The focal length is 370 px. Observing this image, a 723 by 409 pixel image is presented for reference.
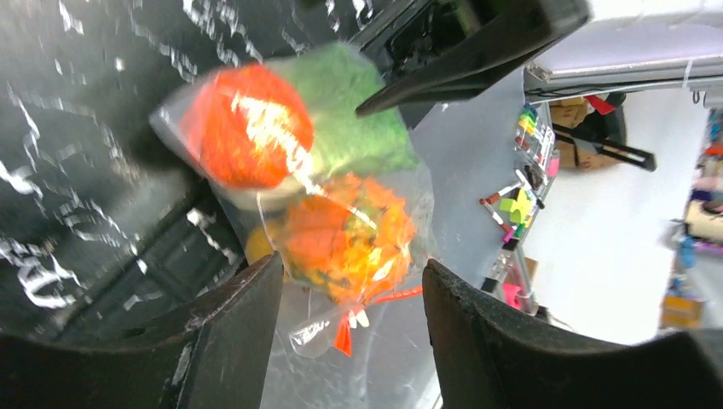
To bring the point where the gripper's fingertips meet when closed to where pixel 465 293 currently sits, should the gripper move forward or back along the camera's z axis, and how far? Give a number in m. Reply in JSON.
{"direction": "back", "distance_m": 0.053}

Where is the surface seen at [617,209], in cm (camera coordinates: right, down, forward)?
(170.8, 0.7, 237.0)

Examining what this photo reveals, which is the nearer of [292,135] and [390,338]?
[292,135]

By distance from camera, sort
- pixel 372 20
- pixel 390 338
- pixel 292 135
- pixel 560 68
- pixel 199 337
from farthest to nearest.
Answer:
pixel 560 68 → pixel 390 338 → pixel 372 20 → pixel 292 135 → pixel 199 337

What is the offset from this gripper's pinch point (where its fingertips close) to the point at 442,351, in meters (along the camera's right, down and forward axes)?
(0.029, 0.025, -0.037)

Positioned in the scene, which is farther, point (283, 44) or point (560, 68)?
point (560, 68)

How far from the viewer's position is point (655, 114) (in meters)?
2.75

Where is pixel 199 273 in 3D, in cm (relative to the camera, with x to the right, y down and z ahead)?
(-13.4, 5.7, 31.5)

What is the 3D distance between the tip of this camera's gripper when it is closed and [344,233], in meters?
0.09

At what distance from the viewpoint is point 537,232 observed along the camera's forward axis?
252.9cm

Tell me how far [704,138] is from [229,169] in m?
3.53

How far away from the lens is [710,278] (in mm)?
2043

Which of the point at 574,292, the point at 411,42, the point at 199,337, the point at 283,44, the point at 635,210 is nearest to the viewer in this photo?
the point at 199,337

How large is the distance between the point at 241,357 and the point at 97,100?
0.23 metres

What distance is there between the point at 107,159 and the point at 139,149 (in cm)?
2.2

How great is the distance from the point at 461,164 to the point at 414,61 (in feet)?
0.66

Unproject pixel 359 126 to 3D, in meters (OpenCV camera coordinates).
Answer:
(0.004, -0.065, 0.292)

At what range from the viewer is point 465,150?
0.60 m

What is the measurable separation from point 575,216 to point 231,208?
270.1 centimetres

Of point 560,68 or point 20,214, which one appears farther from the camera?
point 560,68

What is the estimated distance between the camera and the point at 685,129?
2.55 meters

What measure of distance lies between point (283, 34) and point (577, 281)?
2363 millimetres

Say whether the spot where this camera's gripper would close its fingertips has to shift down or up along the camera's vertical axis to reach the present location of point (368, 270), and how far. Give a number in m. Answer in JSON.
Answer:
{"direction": "down", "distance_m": 0.023}

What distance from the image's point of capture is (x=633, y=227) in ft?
7.30

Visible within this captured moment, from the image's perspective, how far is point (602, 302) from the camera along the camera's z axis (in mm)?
2023

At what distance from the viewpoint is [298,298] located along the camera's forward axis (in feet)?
0.86

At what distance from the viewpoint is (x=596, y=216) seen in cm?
240.1
